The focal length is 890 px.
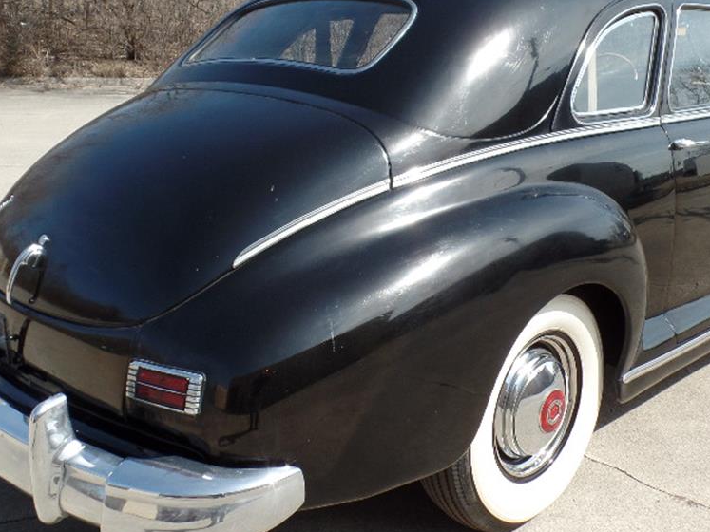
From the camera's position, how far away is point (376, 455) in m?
2.32

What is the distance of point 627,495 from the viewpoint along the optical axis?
3039mm

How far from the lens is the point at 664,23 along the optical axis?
3.28 meters

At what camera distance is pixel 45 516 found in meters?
2.23

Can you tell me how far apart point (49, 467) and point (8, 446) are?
0.72ft

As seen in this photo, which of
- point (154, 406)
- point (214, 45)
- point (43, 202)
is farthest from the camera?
point (214, 45)

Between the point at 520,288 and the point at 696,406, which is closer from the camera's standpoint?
the point at 520,288

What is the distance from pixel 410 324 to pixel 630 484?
4.39ft

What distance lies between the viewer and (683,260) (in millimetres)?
3263

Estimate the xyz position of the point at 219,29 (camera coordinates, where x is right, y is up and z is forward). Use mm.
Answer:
(-543, 947, 3572)

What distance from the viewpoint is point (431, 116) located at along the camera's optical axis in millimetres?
2626

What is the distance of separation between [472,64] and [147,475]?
1.52 m

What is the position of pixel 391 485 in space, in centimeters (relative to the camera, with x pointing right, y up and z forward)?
(10, -58, 240)

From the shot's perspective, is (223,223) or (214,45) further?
(214,45)

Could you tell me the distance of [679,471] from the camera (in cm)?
319

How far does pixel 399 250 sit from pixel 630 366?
1.14 m

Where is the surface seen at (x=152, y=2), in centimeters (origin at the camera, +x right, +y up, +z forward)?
(-365, 477, 1615)

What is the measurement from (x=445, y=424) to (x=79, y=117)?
10383mm

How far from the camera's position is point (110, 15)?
1624cm

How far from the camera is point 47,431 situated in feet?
7.16

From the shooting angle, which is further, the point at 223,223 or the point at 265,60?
the point at 265,60

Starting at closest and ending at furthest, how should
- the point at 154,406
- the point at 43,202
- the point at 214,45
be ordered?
1. the point at 154,406
2. the point at 43,202
3. the point at 214,45

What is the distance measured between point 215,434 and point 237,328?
251 mm
